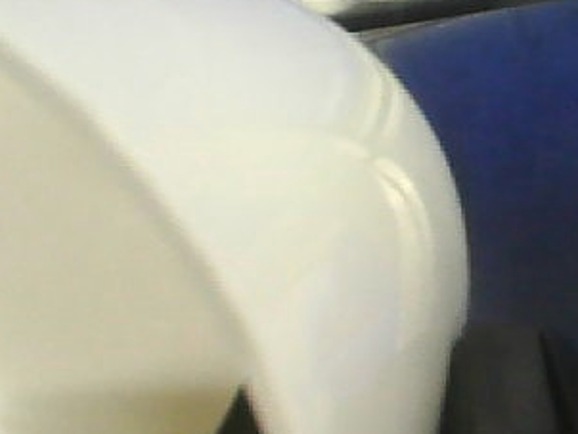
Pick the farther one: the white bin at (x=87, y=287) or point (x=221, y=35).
white bin at (x=87, y=287)
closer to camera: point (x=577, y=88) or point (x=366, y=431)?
point (x=366, y=431)
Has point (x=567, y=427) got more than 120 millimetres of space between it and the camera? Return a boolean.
False
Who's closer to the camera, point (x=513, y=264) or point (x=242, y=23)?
point (x=242, y=23)
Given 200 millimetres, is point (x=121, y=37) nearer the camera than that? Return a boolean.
True
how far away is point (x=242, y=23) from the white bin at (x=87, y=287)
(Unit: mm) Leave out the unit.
75
